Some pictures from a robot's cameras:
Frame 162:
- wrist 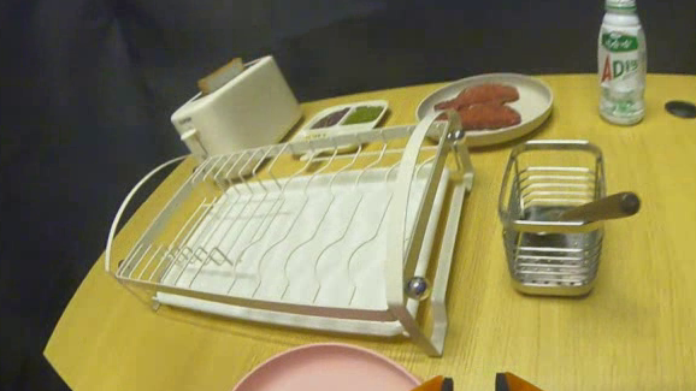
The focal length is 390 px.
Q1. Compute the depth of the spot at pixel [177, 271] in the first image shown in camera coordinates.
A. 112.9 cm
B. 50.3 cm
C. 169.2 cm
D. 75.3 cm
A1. B

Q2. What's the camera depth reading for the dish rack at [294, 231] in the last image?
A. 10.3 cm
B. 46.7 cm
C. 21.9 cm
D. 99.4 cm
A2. B

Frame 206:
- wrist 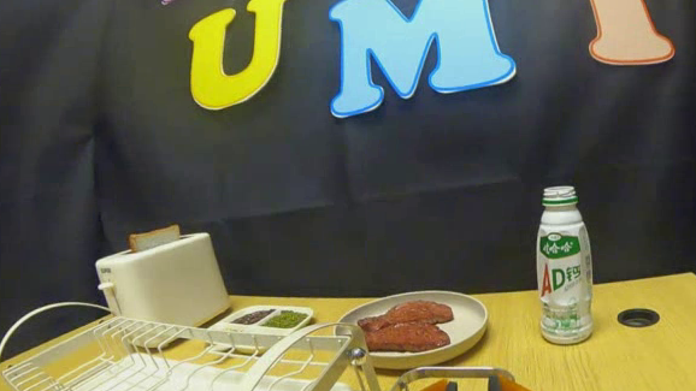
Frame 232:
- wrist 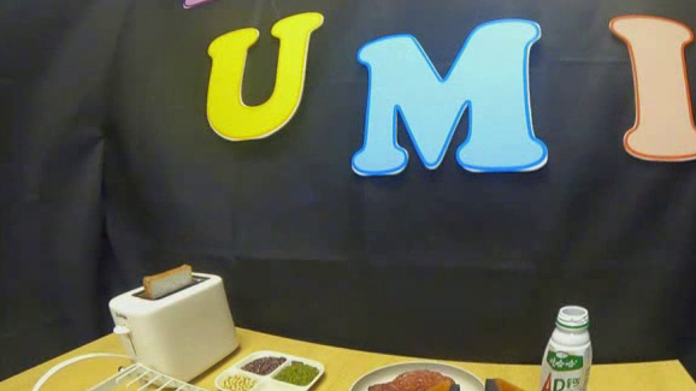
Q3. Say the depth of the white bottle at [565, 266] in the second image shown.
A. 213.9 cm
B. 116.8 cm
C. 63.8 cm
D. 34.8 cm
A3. D

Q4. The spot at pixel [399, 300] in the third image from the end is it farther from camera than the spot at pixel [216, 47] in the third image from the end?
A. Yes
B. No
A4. B

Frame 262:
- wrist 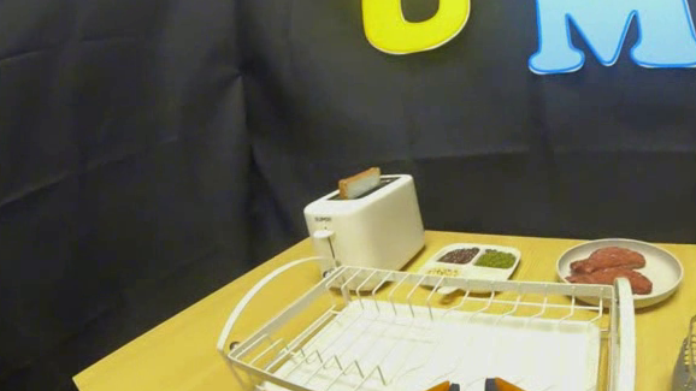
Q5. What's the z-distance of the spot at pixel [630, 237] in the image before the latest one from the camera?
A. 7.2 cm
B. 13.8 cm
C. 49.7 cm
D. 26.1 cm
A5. C

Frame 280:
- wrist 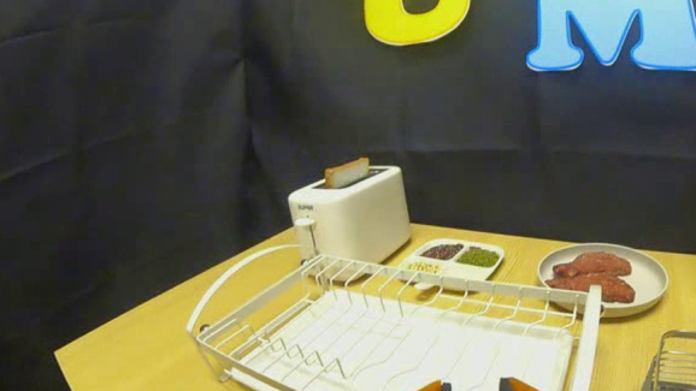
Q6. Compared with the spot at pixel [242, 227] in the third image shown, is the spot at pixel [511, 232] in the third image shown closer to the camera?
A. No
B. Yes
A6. B

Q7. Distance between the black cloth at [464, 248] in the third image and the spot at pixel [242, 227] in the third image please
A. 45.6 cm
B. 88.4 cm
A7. A

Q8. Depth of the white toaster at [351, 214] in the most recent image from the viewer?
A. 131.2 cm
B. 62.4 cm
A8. B

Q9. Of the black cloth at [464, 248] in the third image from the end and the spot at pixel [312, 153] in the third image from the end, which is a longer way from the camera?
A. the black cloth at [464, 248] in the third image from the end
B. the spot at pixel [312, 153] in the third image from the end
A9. B

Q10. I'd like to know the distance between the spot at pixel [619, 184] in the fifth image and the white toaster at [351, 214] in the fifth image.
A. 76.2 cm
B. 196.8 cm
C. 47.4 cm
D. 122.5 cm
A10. C

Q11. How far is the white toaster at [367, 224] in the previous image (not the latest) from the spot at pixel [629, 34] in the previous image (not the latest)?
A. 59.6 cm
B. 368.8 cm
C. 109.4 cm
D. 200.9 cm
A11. A

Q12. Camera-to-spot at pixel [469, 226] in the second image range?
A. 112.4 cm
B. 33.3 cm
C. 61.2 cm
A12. C

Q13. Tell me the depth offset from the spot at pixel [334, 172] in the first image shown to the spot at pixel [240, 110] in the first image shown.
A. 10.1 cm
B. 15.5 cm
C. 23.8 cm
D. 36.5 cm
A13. A

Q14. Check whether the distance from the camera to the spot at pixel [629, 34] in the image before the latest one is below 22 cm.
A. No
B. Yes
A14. A

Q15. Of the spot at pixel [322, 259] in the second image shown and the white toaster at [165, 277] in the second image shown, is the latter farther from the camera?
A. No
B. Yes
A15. A

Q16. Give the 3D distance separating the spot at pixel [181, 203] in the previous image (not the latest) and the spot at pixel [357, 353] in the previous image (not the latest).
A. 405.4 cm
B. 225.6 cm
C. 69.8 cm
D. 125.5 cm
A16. C

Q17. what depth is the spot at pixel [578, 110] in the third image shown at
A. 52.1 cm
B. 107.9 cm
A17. A

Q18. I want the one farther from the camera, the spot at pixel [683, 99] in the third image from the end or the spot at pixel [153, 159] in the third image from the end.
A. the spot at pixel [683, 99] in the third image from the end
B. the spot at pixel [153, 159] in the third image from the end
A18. B

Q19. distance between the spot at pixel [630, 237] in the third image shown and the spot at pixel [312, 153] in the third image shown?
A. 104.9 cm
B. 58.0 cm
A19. B

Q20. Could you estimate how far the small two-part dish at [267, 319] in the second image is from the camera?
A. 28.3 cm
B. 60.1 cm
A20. B

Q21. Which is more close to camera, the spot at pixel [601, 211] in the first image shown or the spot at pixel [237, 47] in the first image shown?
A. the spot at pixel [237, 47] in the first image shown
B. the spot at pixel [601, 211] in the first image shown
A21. B

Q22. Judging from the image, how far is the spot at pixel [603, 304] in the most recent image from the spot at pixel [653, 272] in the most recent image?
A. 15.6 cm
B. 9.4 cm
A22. A

